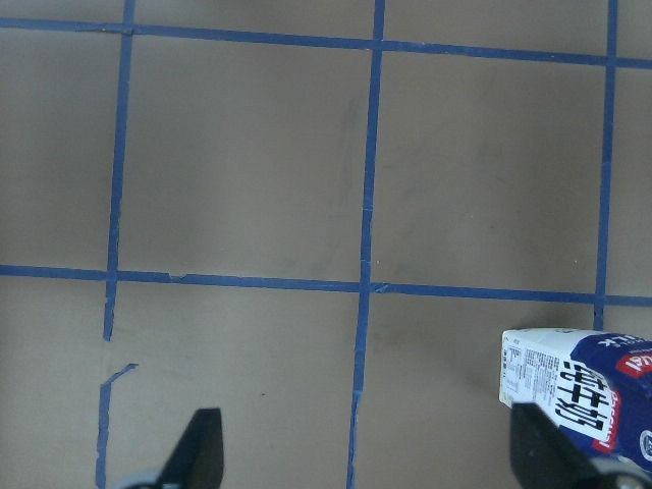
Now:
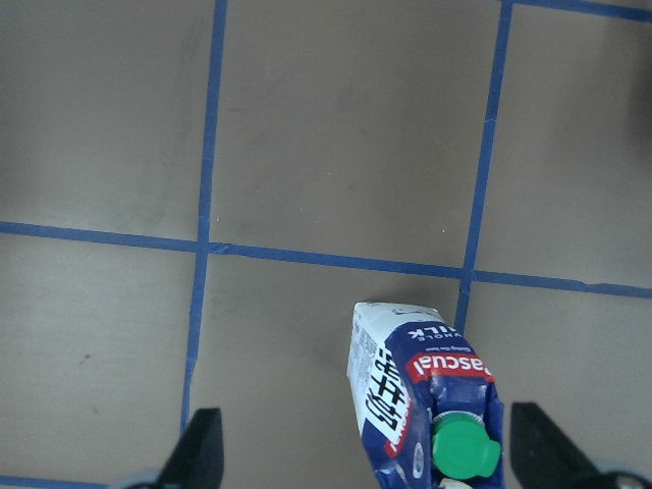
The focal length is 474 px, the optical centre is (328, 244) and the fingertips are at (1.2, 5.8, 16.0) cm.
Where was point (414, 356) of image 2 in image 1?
[620, 358]
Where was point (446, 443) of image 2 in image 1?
out of view
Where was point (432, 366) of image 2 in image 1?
[643, 364]
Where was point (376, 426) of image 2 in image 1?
[576, 430]
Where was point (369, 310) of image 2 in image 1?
[525, 334]
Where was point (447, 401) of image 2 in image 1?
out of view
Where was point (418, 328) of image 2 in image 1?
[605, 339]
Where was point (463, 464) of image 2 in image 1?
out of view
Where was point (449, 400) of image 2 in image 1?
out of view
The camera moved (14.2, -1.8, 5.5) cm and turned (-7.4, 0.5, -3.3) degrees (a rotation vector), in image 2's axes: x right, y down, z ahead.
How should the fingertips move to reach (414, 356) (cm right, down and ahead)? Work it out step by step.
Same point in image 1: (620, 358)
Lens distortion: small
Without the rotation = (620, 358) rotated by (7.4, -0.5, 3.3) degrees = (602, 310)
Shift in x = 602 − 414 = 188 px
Pixels from centre = 602 − 328 = 274 px
Depth = (focal length × move right − pixels from centre × move ahead) / shift = (474 × 14.2 − 274 × 5.5) / 188 = (6730.8 − 1507) / 188 = 5223.8 / 188 = 27.8 cm
Right of the camera = (x − centre x) × depth / focal length = (414 − 328) × 27.8 / 474 = 5.0 cm
Down from the camera = (y − centre y) × depth / focal length = (356 − 244) × 27.8 / 474 = 6.6 cm
Offset = (right, down, depth) − fingertips = (5.0, 6.6, 27.8) − (1.2, 5.8, 16.0) = (3.8, 0.8, 11.8) cm
Between the fingers? no
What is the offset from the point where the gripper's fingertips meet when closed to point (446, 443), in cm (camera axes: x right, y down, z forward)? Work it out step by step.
Same point in image 1: out of view, so can't triangulate
Depth by eye ≈ 24.3 cm
Right of the camera = (x − centre x) × depth / focal length = (446 − 328) × 24.3 / 474 = 6.0 cm
Down from the camera = (y − centre y) × depth / focal length = (443 − 244) × 24.3 / 474 = 10.2 cm
Offset = (right, down, depth) − fingertips = (6.0, 10.2, 24.3) − (1.2, 5.8, 16.0) = (4.8, 4.4, 8.3) cm
Between the fingers? no
